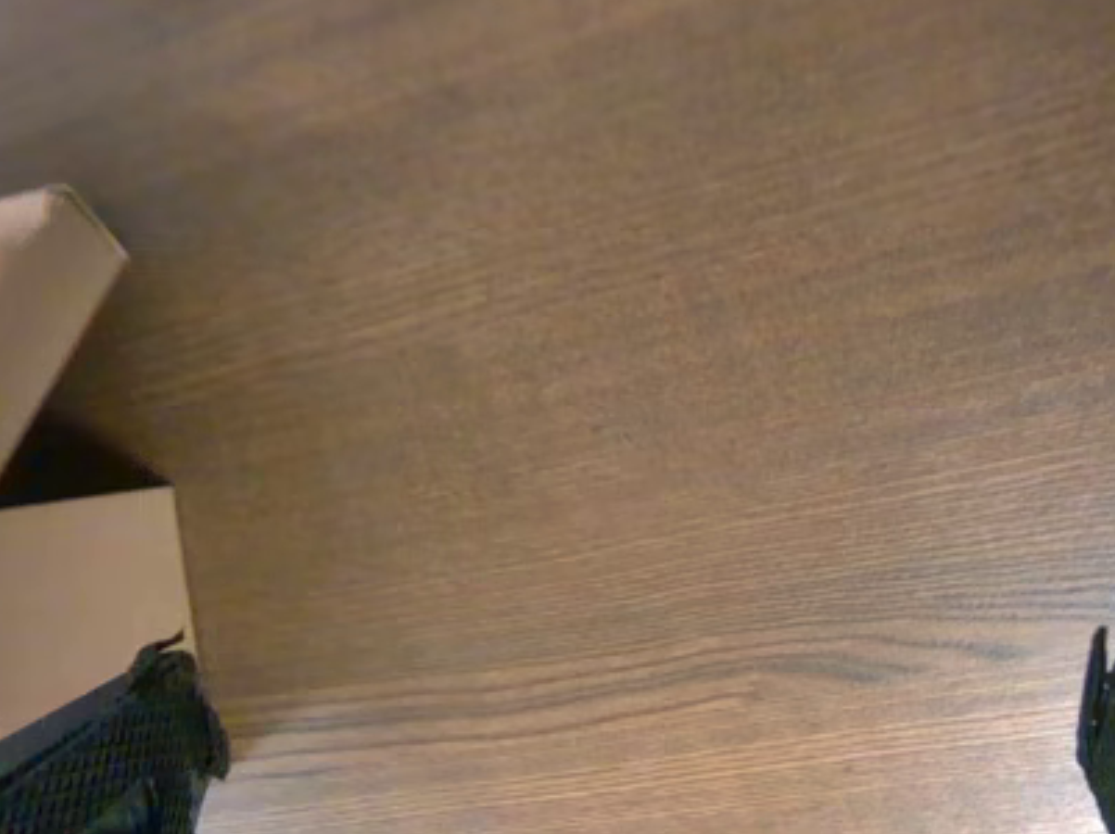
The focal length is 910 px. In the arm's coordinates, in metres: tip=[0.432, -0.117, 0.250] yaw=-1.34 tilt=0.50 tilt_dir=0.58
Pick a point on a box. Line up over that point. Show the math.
Box: pixel (68, 599)
Where the gripper would land: (784, 481)
Offset right in the image ≈ -0.264 m
Offset up in the image ≈ -0.044 m
Image right, in the arm's axes = (cos(yaw), sin(yaw)) = (cos(-1.34), sin(-1.34)) = (0.229, -0.973)
Image up, in the arm's axes = (-sin(yaw), cos(yaw)) = (0.973, 0.229)
Move = offset right × image right + offset up × image up = -0.264 × (0.229, -0.973) + (-0.044) × (0.973, 0.229) = (-0.103, 0.247) m
Goal = tip + move = (0.432, -0.117) + (-0.103, 0.247) = (0.329, 0.130) m
Distance to move = √((-0.103)² + 0.247²) = 0.268 m
Lined up before the move (within 0.02 m)? 0.268 ≥ 0.02, so no
